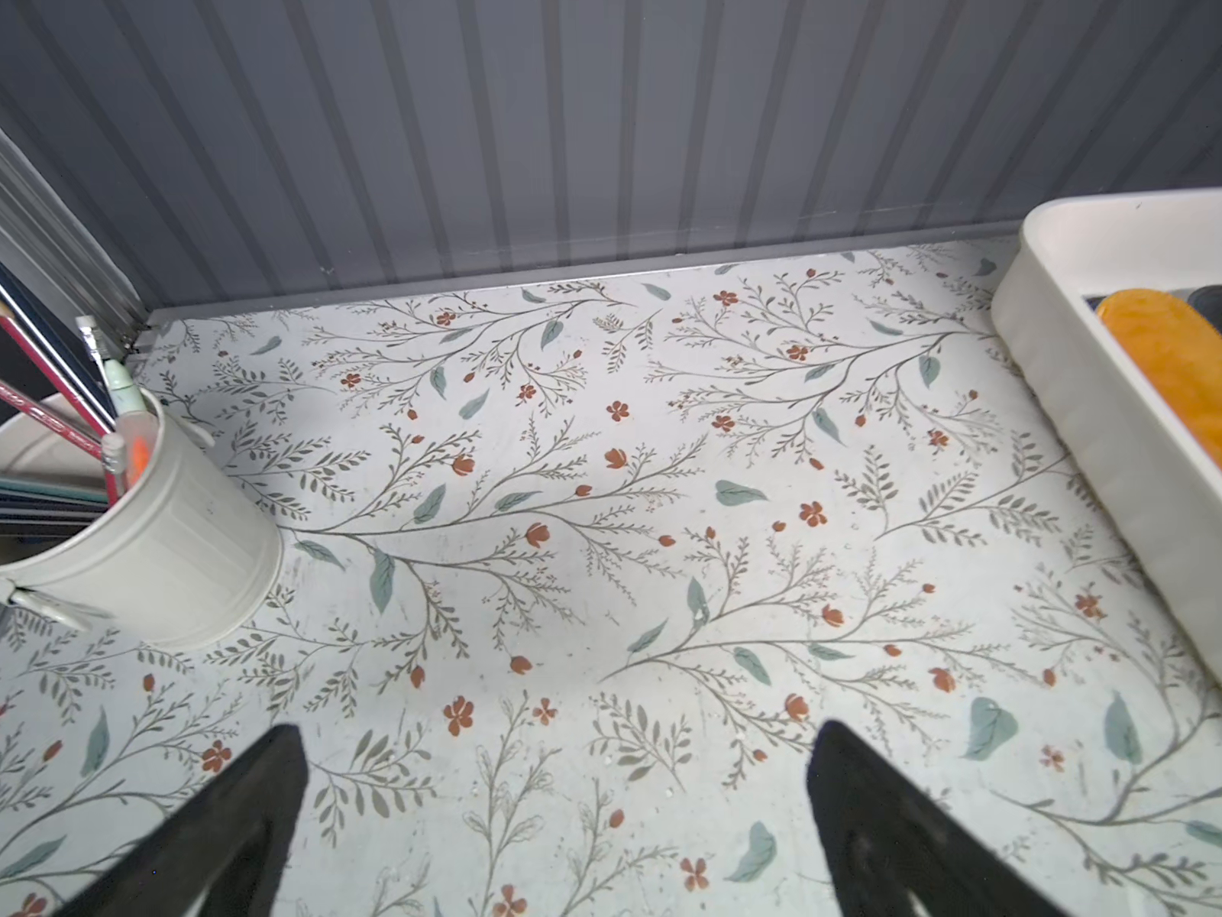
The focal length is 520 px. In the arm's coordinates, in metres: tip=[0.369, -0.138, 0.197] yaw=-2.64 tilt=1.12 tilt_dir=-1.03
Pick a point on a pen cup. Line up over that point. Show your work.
Pen cup: pixel (169, 571)
Where the gripper would land: (582, 825)
Offset right in the picture ≈ -0.199 m
Offset up in the picture ≈ 0.094 m
Picture right, in the arm's axes = (cos(yaw), sin(yaw)) = (cos(-2.64), sin(-2.64)) = (-0.877, -0.481)
Picture up, in the arm's axes = (-sin(yaw), cos(yaw)) = (0.481, -0.877)
Move = offset right × picture right + offset up × picture up = -0.199 × (-0.877, -0.481) + 0.094 × (0.481, -0.877) = (0.220, 0.013) m
New position = tip + move = (0.369, -0.138) + (0.220, 0.013) = (0.589, -0.125) m
Length of the move = √(0.220² + 0.013²) = 0.220 m
Already lined up (within 0.02 m)? 0.220 ≥ 0.02, so no
